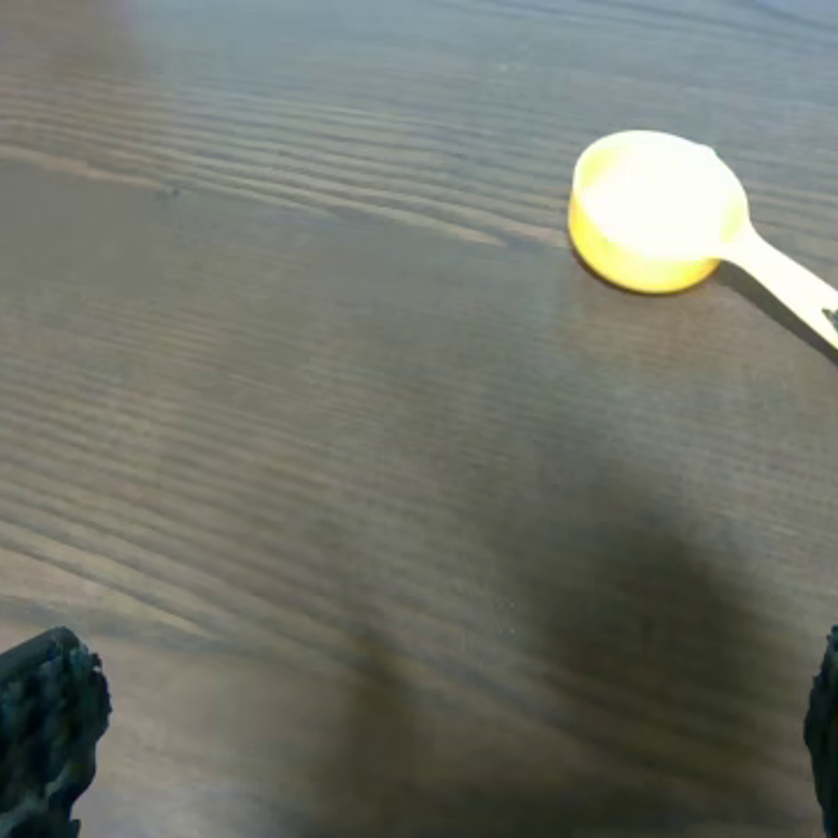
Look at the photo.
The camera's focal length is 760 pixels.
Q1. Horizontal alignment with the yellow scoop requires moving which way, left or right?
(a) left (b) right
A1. (b) right

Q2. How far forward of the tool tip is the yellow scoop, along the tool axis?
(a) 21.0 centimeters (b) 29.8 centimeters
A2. (a) 21.0 centimeters

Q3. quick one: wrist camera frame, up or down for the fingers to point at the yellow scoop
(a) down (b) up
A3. (b) up

